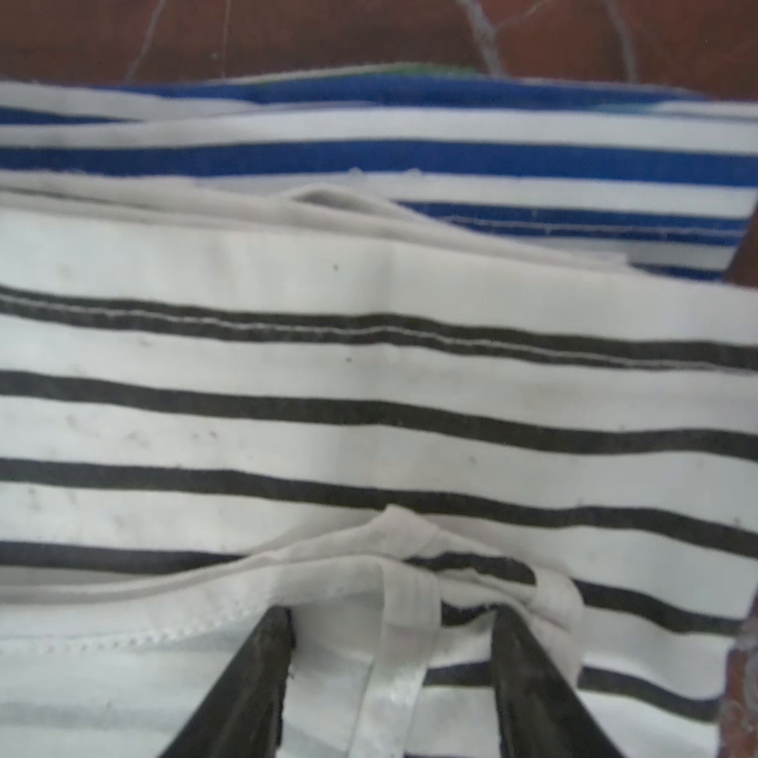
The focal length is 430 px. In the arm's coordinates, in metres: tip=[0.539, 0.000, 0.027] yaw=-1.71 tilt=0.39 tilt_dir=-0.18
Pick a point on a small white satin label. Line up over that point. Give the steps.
Small white satin label: at (388, 716)
Spot straight below the gripper: (388, 624)
Error right in the picture: about 0.000 m
Error up in the picture: about -0.012 m
Picture right, in the arm's axes = (cos(yaw), sin(yaw)) = (cos(-1.71), sin(-1.71)) = (-0.139, -0.990)
Picture up, in the arm's axes = (-sin(yaw), cos(yaw)) = (0.990, -0.139)
Move = error right * picture right + error up * picture up = 0.000 * (-0.139, -0.990) + (-0.012) * (0.990, -0.139) = (-0.012, 0.002) m
New position = tip + move = (0.539, 0.000) + (-0.012, 0.002) = (0.527, 0.002) m
Length of the move = sqrt((-0.012)^2 + 0.002^2) = 0.012 m
Already lined up (within 0.02 m)? 0.012 < 0.02, so yes
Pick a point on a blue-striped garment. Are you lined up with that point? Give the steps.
Blue-striped garment: at (383, 158)
Spot straight below the gripper: (388, 624)
Error right in the picture: about -0.001 m
Error up in the picture: about 0.090 m
Picture right, in the arm's axes = (cos(yaw), sin(yaw)) = (cos(-1.71), sin(-1.71)) = (-0.139, -0.990)
Picture up, in the arm's axes = (-sin(yaw), cos(yaw)) = (0.990, -0.139)
Move = error right * picture right + error up * picture up = -0.001 * (-0.139, -0.990) + 0.090 * (0.990, -0.139) = (0.089, -0.012) m
New position = tip + move = (0.539, 0.000) + (0.089, -0.012) = (0.628, -0.012) m
Length of the move = sqrt(0.089^2 + (-0.012)^2) = 0.090 m
Lined up (within 0.02 m)? 0.090 >= 0.02, so no
